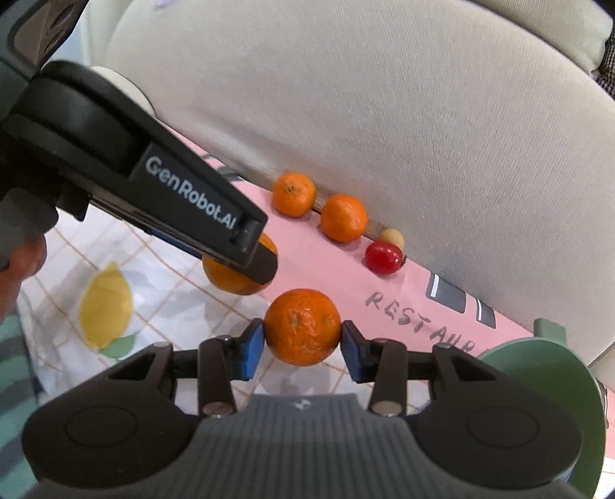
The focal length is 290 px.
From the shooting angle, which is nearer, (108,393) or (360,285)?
(108,393)

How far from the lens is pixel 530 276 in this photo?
0.23 m

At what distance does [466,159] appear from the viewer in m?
0.22

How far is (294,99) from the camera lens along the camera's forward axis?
0.26 m

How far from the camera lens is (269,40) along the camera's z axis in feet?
0.81

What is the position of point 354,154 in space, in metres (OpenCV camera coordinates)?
(0.047, -0.101, 0.264)

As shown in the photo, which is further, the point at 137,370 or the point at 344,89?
the point at 344,89

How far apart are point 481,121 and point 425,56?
7.8cm

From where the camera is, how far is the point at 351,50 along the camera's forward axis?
0.22 metres

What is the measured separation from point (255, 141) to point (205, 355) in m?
0.27

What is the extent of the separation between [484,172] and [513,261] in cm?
9.4

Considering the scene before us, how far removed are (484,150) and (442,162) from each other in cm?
4.3

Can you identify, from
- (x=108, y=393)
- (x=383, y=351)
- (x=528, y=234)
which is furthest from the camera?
(x=528, y=234)

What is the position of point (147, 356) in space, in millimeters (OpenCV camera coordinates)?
(-51, 32, 79)

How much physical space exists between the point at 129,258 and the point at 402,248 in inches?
9.86

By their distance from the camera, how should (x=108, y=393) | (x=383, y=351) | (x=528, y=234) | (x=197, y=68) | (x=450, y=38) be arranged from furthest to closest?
(x=197, y=68) > (x=528, y=234) > (x=450, y=38) > (x=383, y=351) > (x=108, y=393)

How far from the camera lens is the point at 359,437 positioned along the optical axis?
1.78 inches

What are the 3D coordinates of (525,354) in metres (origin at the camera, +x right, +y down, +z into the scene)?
(0.147, 0.064, 0.143)

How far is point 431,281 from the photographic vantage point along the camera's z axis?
0.878ft

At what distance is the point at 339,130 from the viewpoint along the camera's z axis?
10.22 inches

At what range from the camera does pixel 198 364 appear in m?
0.08

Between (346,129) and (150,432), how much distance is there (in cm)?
27.4

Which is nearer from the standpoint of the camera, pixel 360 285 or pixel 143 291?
pixel 143 291
